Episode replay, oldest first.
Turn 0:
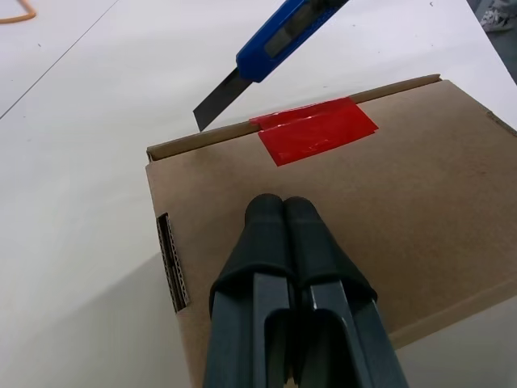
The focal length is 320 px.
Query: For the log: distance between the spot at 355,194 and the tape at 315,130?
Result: 3.9 centimetres
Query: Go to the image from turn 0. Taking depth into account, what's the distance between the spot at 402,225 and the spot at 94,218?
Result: 16.0 centimetres
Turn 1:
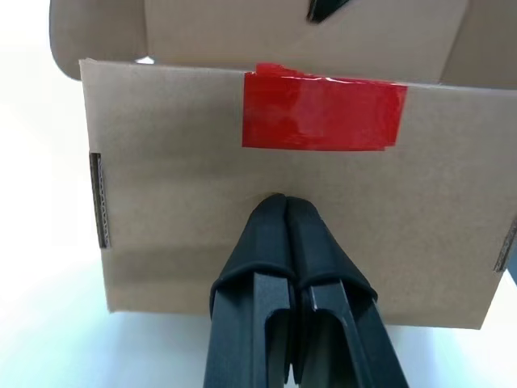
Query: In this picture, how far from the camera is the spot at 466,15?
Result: 20.0 centimetres
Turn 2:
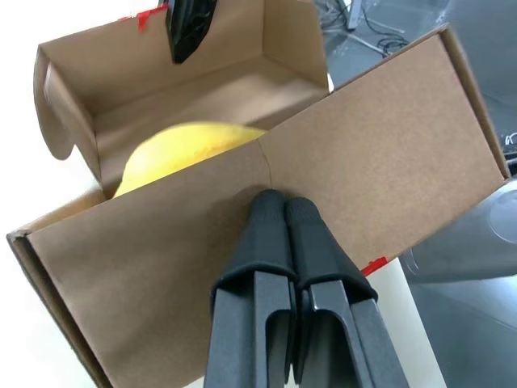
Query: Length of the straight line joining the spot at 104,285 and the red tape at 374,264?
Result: 9.6 centimetres
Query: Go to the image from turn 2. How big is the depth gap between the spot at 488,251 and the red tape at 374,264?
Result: 20.2 centimetres
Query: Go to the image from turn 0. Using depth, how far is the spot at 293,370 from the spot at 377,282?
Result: 3.9 centimetres
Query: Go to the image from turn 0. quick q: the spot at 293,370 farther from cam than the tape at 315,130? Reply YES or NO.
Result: NO
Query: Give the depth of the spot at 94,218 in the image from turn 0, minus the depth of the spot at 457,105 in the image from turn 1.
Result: 8.8 centimetres
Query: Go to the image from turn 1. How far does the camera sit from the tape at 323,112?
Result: 9.3 centimetres
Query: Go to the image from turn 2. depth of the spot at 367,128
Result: 11.6 centimetres
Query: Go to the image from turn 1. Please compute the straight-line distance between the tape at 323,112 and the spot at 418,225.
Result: 4.9 centimetres
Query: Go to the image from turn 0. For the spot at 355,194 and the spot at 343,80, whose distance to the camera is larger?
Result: The spot at 343,80
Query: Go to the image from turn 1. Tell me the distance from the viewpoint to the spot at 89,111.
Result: 9.2 centimetres
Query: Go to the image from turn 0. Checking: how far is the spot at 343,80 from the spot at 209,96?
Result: 13.8 centimetres
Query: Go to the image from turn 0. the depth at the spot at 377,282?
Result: 9.2 centimetres
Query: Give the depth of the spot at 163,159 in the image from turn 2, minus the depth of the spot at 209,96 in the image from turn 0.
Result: -3.2 centimetres
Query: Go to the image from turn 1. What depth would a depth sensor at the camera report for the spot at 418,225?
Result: 10.4 centimetres
